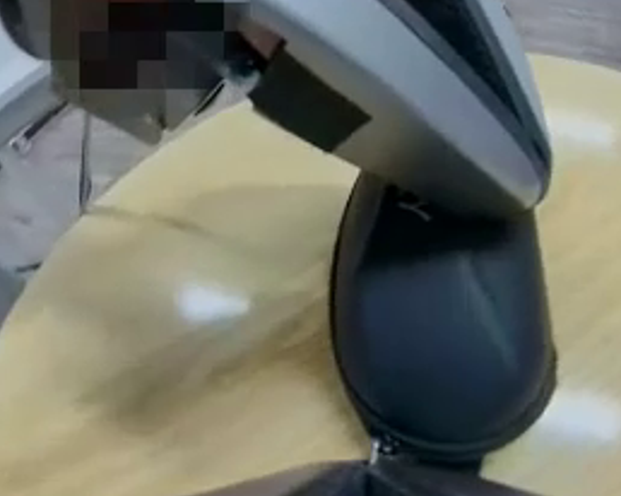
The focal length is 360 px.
Operator: depth check: the spot at pixel (598, 241) vs the spot at pixel (439, 198), which is farther
Robot: The spot at pixel (598, 241)
Operator: How far would I have to move to get from the spot at pixel (557, 451) to the case at (446, 323) in a straight line?
Robot: Approx. 6.7 centimeters
Operator: Estimate how far from the lens the spot at pixel (169, 217) is.
Robot: Approx. 21.9 centimeters
Operator: Work out how far the spot at pixel (222, 213) is from the camera's viewpoint.
Robot: Approx. 20.9 centimeters
Operator: How far is the spot at pixel (598, 241) to the spot at pixel (439, 198)?
Robot: Approx. 10.0 centimeters
Operator: Tell me which of the case at (446, 323) and the spot at pixel (205, 148) is more distant from the lens.
Robot: The spot at pixel (205, 148)
Operator: Give the depth of the spot at pixel (557, 451) relative to the camera.
Robot: Approx. 9.7 centimeters
